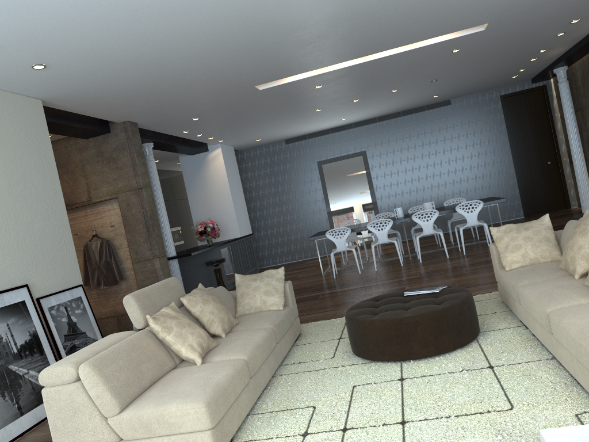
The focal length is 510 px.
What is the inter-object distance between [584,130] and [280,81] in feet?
21.9

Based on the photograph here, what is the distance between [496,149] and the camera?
38.0 ft

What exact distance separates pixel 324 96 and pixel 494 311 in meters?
4.99

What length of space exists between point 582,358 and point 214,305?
2.73 metres

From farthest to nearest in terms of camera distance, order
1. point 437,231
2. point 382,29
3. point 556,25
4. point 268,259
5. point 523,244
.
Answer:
point 268,259 → point 437,231 → point 556,25 → point 382,29 → point 523,244

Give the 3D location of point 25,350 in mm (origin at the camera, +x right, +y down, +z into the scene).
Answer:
(-2300, 1107, 4354)

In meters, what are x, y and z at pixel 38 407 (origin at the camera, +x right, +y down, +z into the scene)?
(-2.14, 1.55, 4.26)

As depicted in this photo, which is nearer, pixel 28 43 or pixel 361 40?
pixel 28 43

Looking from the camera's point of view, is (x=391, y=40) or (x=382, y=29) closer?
(x=382, y=29)

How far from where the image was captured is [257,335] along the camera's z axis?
4.04 m

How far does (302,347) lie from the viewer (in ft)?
15.6

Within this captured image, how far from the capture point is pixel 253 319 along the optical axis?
4650 mm

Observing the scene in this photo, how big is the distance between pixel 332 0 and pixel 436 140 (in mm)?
7963

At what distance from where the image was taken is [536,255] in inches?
172

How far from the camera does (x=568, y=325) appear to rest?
2.77 m

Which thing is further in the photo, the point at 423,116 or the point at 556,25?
the point at 423,116

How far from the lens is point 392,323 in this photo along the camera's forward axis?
3.75 metres

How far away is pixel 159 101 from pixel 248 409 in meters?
4.44

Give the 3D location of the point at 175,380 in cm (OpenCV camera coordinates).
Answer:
(-76, 102, 326)

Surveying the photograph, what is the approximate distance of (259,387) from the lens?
144 inches

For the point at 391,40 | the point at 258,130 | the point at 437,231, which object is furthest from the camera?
the point at 258,130

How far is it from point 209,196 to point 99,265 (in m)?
4.01

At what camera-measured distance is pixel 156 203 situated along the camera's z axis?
8.64 m
